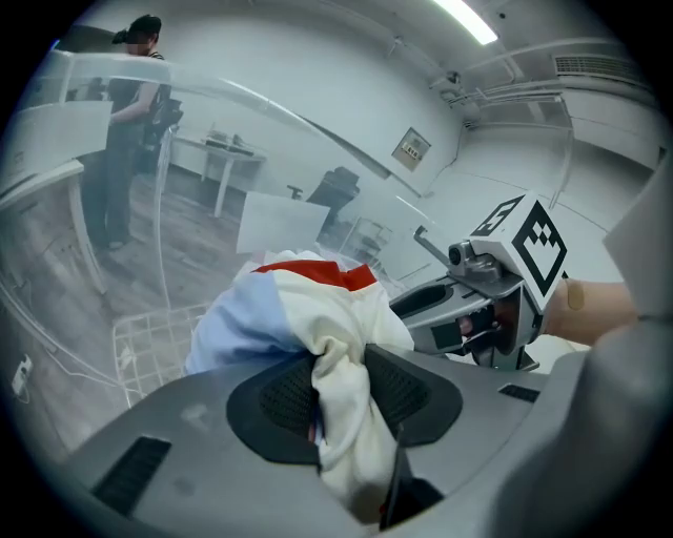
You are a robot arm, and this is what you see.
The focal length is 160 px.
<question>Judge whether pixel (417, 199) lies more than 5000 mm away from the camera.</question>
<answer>No</answer>
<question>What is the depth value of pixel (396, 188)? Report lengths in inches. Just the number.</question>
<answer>93.5</answer>
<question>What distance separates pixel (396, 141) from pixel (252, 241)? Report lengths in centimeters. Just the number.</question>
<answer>268.0</answer>
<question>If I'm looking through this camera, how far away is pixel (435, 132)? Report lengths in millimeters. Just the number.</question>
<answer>1794</answer>
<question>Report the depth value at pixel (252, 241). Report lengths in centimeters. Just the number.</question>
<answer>20.8</answer>
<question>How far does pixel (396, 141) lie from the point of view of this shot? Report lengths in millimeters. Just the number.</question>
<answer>1905</answer>
